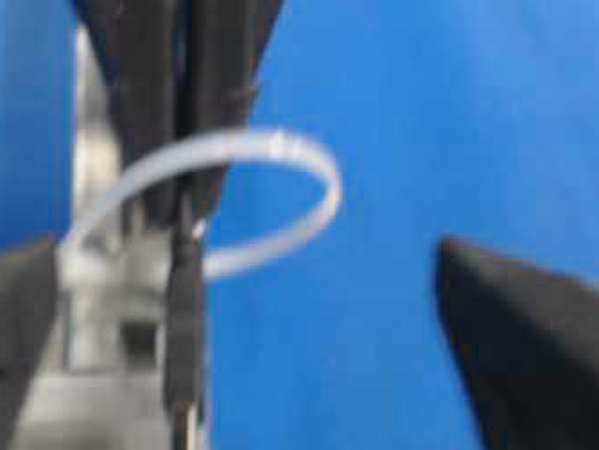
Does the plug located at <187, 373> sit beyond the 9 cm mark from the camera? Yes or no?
yes
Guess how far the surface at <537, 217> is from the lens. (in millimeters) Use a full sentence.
Looking through the camera, the surface at <537, 217> is about 296 mm away.
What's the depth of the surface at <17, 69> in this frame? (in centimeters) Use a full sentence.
Measured from the camera, the surface at <17, 69> is 30.2 cm away.
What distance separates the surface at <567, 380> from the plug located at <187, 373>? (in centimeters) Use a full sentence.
Going straight from the surface at <567, 380> to the plug located at <187, 373> covers 11.2 cm.
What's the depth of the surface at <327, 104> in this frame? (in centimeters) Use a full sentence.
In camera coordinates, the surface at <327, 104> has a depth of 30.8 cm.
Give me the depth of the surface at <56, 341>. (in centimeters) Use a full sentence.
The surface at <56, 341> is at a depth of 23.4 cm.
